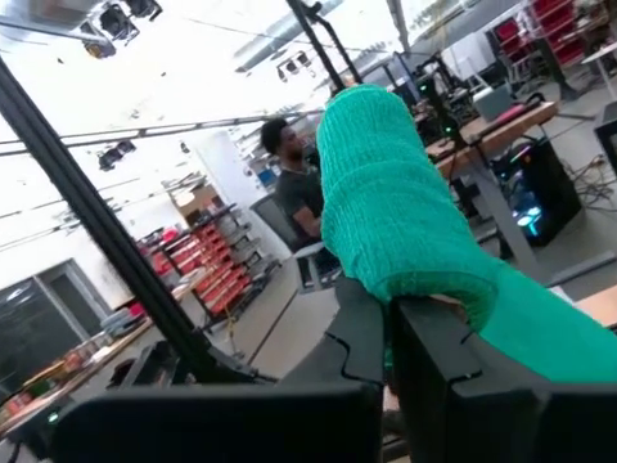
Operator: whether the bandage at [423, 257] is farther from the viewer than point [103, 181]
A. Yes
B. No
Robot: B. No
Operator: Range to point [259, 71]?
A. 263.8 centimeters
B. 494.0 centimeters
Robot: B. 494.0 centimeters
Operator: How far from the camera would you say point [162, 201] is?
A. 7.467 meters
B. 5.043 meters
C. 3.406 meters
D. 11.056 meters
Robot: B. 5.043 meters
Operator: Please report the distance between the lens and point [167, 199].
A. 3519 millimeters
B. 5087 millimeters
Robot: B. 5087 millimeters
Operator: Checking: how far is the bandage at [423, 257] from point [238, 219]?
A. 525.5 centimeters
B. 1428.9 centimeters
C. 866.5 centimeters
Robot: A. 525.5 centimeters
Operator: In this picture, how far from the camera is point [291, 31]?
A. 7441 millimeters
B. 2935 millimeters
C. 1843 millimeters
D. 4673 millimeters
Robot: D. 4673 millimeters
